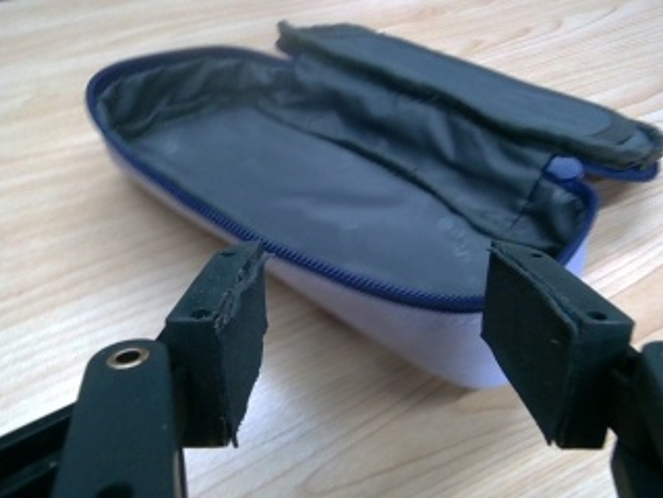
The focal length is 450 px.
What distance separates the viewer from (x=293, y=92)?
0.260m

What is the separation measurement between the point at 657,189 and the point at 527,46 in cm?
15.9

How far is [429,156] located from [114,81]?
0.156 meters

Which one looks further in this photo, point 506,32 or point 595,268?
point 506,32

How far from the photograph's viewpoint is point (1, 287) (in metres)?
0.192

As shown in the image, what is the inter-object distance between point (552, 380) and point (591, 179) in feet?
0.651

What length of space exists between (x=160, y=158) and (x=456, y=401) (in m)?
0.179

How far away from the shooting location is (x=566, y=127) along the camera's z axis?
0.205m

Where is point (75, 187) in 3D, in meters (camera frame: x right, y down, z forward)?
(-0.133, -0.032, 0.233)

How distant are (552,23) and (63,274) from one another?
38.8 centimetres

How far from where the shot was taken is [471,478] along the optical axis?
0.475 ft

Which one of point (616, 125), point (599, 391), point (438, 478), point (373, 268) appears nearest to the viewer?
point (599, 391)

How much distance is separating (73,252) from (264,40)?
0.217 metres

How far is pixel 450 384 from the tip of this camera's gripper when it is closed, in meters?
0.075

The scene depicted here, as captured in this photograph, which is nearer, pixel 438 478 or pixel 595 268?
pixel 438 478

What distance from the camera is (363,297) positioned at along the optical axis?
12.8 cm

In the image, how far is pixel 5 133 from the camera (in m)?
0.262

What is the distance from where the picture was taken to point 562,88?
0.296 m

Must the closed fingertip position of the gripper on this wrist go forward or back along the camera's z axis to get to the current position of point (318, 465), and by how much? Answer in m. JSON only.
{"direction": "forward", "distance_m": 0.034}

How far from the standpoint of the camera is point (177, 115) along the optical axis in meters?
0.247

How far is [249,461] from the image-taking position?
148mm

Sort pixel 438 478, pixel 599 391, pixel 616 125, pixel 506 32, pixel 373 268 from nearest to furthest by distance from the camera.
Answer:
pixel 599 391, pixel 438 478, pixel 373 268, pixel 616 125, pixel 506 32

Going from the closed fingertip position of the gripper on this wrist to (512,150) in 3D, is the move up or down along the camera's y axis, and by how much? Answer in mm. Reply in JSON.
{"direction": "up", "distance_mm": 53}

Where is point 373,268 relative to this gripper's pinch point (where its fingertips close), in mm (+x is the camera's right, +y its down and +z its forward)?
(8, 1, 75)

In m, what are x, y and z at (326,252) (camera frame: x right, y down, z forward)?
(-0.002, 0.001, 0.195)

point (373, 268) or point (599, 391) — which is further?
point (373, 268)

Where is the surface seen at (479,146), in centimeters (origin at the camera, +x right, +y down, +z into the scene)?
(7.1, -4.9, 21.6)
